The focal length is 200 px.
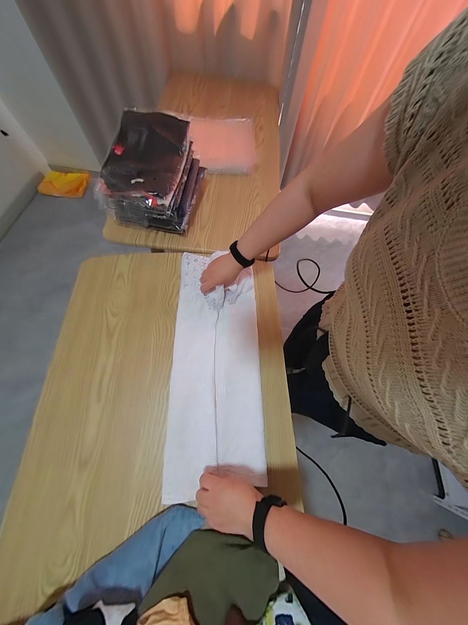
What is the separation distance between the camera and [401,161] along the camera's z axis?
0.648 ft

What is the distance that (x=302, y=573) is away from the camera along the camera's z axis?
24.9 centimetres

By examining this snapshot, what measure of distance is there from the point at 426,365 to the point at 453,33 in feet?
0.813

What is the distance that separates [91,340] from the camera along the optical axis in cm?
51.8

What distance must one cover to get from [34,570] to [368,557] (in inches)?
22.61

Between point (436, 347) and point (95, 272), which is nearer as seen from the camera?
point (436, 347)

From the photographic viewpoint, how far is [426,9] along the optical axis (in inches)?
33.43

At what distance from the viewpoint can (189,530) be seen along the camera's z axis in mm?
391

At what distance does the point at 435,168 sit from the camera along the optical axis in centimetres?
16.6

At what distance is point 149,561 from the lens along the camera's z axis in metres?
0.353

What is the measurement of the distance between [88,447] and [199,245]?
0.590m

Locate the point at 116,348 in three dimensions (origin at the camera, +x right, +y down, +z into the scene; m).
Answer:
(-0.303, 0.093, 0.512)

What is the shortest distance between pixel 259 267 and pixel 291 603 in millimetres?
712

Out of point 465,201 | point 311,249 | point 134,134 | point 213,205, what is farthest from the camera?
point 311,249

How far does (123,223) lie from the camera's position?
0.641 m

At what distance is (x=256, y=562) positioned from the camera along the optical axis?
0.351 meters

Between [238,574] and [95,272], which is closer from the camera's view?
[238,574]

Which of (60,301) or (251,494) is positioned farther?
(60,301)

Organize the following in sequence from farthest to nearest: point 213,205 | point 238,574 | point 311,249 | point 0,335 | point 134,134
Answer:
1. point 311,249
2. point 0,335
3. point 213,205
4. point 134,134
5. point 238,574

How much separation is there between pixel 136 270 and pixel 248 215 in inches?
17.15

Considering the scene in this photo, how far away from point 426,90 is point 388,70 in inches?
59.37

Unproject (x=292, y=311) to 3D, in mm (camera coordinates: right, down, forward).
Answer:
(408, -6, 1396)

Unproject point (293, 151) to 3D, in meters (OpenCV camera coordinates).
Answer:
(0.418, -1.131, 1.401)
